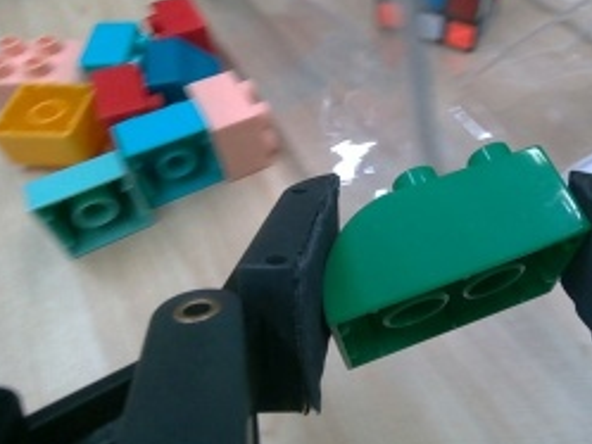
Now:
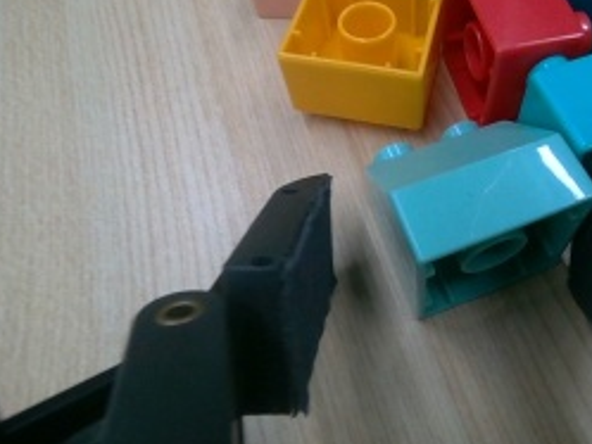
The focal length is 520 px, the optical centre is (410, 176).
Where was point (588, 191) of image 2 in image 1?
[124, 173]
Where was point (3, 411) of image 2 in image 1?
on the gripper
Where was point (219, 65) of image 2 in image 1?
out of view
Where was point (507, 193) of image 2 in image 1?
[83, 178]
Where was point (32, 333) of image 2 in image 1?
out of view
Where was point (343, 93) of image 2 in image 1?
[33, 150]
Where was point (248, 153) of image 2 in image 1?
out of view
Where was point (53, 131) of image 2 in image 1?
out of view
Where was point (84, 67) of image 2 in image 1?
out of view
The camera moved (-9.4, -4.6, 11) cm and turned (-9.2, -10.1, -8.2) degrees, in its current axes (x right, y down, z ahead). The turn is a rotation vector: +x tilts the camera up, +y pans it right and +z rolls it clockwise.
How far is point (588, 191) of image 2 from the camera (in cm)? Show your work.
Same point in image 1: (124, 173)
Lens distortion: small
Corrected for the turn = (124, 173) rotated by (9.2, 10.1, 8.2) degrees = (238, 60)
Disparity in x = 238 − 588 = -350 px
Pixels from centre = 238 − 410 = -172 px
Depth = (focal length × move right − pixels from centre × move ahead) / disparity = (520 × (-9.4) − (-172) × 11) / (-350) = (-4888 − (-1892)) / (-350) = -2996 / (-350) = 8.6 cm
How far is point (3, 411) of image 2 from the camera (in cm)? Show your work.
Same point in image 1: it moves with the camera, so can't triangulate
Depth by eye ≈ 9.6 cm
